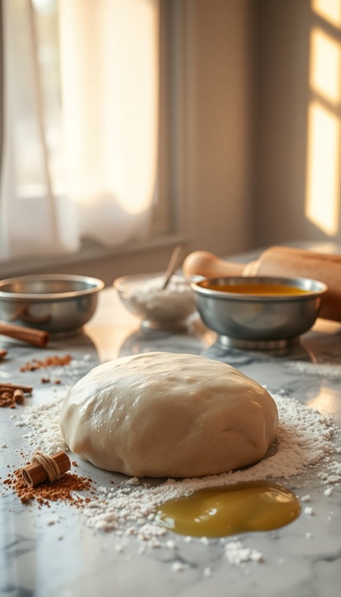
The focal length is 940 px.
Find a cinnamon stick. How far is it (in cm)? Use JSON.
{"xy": [41, 473], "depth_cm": 81.0}
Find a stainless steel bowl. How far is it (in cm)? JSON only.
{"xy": [259, 311], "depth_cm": 111.5}
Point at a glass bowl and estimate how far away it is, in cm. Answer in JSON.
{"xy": [158, 300], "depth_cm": 123.4}
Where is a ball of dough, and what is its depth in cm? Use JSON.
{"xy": [167, 416], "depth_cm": 83.3}
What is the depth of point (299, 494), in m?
0.793
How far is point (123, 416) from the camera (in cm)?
84.4
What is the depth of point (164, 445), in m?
0.821
